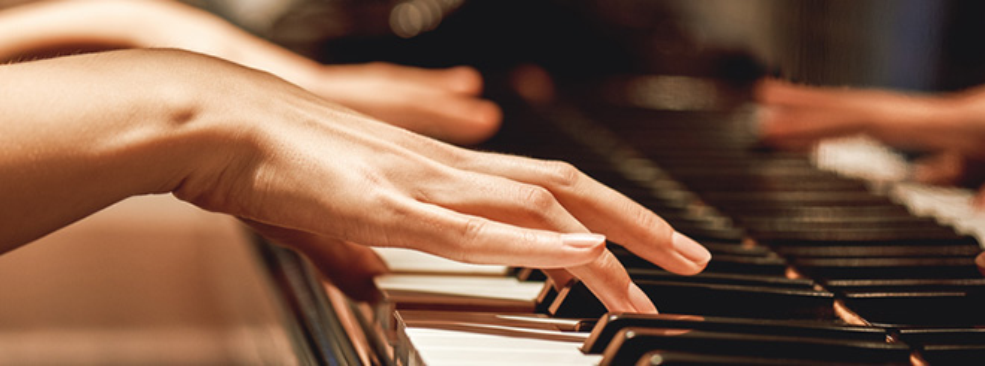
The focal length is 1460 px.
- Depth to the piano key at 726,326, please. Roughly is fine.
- The piano key at 726,326 sits about 46 centimeters away.
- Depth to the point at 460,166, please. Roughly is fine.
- The point at 460,166 sits about 50 centimeters away.
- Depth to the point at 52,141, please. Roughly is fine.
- The point at 52,141 sits about 45 centimeters away.
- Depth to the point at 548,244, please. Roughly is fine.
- The point at 548,244 sits about 46 centimeters away.
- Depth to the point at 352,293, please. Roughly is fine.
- The point at 352,293 sits about 55 centimeters away.
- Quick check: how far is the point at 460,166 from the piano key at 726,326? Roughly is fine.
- Roughly 11 centimeters in a straight line.
